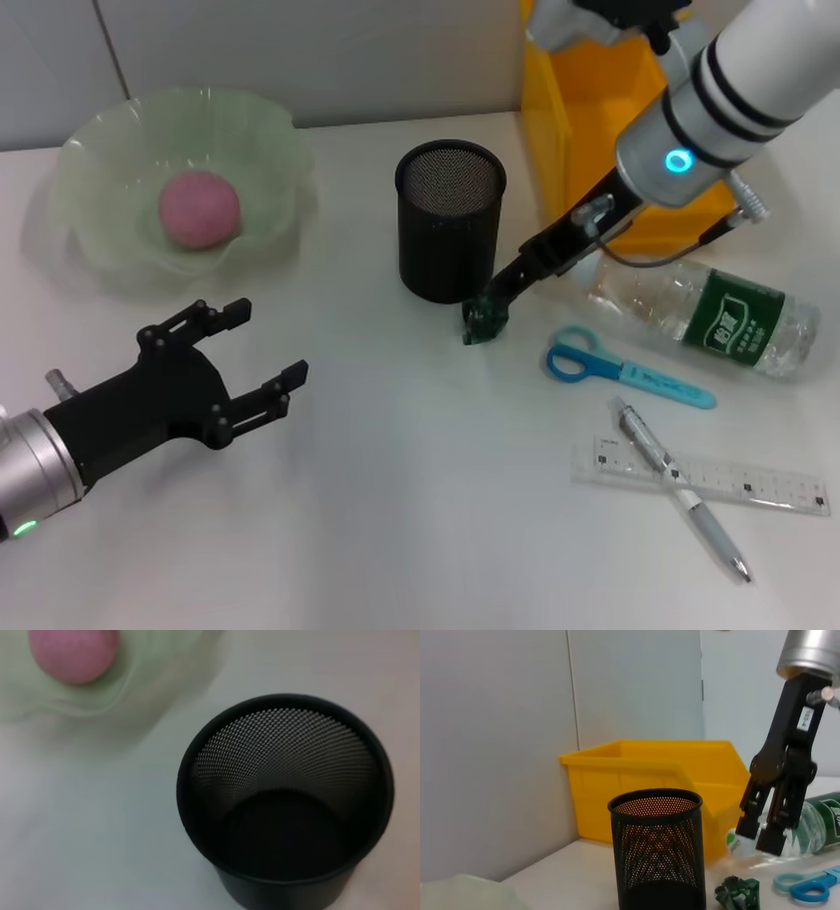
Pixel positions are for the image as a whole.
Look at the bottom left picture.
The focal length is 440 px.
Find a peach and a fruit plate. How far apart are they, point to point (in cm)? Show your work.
Peach: pixel (73, 650), depth: about 29.2 cm
Fruit plate: pixel (5, 697), depth: about 34.6 cm
Gap across the image: about 6.9 cm
Depth gap = 34.6 - 29.2 = 5.4 cm
Straight-line distance = sqrt(gap across the image^2 + depth gap^2) = sqrt(6.9^2 + 5.4^2) = 8.8 cm
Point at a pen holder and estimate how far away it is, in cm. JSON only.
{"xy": [284, 807], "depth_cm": 27.1}
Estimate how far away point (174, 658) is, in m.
0.33
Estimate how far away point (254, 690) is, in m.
0.31
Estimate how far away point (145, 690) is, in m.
0.33
